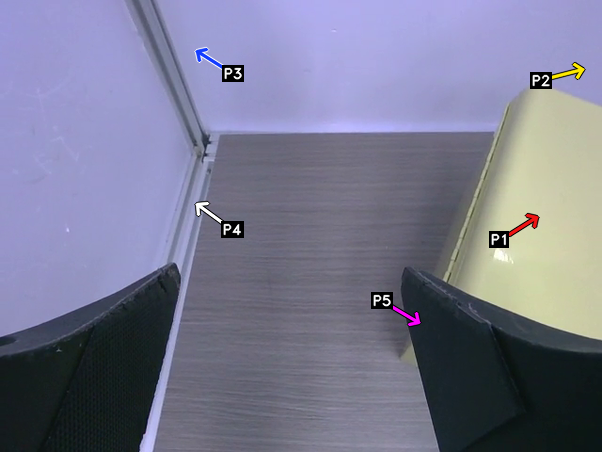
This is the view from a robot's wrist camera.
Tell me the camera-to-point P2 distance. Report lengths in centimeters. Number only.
52.9

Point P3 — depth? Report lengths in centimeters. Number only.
56.1

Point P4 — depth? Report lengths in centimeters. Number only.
60.7

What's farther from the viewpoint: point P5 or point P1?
point P1

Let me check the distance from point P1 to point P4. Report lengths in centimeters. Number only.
47.5

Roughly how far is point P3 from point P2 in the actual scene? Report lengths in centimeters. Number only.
57.0

